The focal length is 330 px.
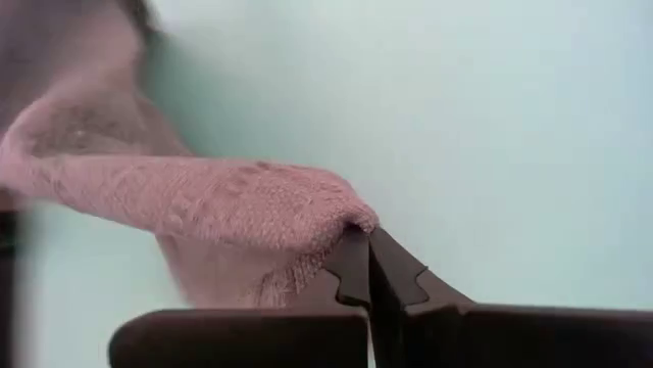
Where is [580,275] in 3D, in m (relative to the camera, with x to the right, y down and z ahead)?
(0.188, 0.067, 0.244)

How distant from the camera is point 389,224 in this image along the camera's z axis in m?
0.297

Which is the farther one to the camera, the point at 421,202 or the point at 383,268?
the point at 421,202

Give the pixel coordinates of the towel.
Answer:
(342, 221)

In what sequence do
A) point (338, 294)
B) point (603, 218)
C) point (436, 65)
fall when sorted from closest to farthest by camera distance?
1. point (338, 294)
2. point (603, 218)
3. point (436, 65)

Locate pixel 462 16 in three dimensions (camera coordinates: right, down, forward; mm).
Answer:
(153, -191, 372)

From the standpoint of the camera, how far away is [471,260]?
0.267m

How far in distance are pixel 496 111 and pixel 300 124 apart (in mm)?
199

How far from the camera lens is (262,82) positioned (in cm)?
40.7

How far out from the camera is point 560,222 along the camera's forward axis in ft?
0.862

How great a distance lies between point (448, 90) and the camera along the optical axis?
340 mm

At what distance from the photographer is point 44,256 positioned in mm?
393

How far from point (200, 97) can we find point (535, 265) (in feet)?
1.329

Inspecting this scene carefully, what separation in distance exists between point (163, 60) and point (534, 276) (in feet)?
1.685

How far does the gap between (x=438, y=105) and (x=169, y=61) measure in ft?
1.218

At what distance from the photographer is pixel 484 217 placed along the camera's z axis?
280mm

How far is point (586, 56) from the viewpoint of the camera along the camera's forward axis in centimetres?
31.4

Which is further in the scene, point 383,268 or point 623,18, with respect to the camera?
point 623,18
